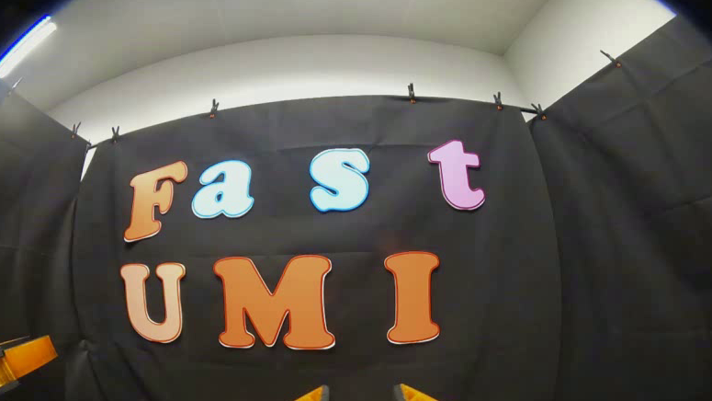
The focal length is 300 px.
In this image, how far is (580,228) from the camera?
798 millimetres

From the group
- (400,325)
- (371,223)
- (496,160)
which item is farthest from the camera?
(496,160)

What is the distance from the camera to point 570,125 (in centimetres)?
92.0

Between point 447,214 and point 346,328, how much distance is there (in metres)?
0.50

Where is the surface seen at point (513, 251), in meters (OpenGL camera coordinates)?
(0.510, -0.165, -0.841)

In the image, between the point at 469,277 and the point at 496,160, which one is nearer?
the point at 469,277

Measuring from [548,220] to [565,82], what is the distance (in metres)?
0.97

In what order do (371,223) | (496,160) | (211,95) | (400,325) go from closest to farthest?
(400,325) → (371,223) → (496,160) → (211,95)

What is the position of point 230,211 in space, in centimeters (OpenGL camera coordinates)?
(-38.8, -2.3, -85.1)

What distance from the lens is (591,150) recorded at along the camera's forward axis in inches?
31.84

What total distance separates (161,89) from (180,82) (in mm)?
145

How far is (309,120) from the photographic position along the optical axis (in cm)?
101.8

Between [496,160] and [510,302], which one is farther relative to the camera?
[496,160]

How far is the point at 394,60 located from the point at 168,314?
165.5 cm

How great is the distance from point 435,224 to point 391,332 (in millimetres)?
387

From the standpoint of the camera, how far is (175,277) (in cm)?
74.1

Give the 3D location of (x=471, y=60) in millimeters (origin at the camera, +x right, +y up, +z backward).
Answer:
(693, 1036, -1540)

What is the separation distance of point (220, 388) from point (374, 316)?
0.54 metres

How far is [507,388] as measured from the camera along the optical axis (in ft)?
2.11

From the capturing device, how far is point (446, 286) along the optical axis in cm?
79.4

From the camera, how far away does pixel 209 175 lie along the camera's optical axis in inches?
35.33

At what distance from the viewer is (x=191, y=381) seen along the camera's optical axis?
0.63m
